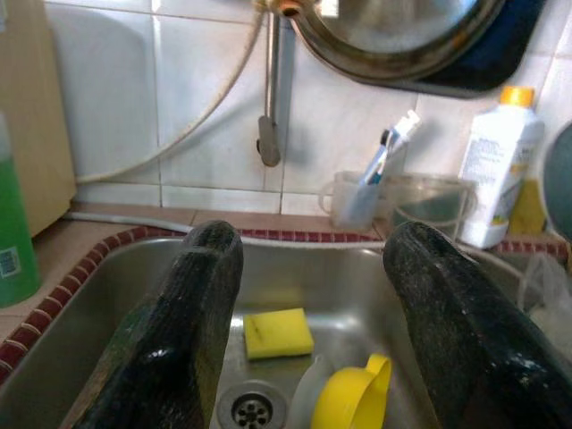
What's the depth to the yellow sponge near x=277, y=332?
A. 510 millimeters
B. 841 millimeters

A

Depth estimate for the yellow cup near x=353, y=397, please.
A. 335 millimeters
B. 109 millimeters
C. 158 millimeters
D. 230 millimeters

A

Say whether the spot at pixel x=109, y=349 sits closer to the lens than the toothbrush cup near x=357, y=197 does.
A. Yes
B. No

A

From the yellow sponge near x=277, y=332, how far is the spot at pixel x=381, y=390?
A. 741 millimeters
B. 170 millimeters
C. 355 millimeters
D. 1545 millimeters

B

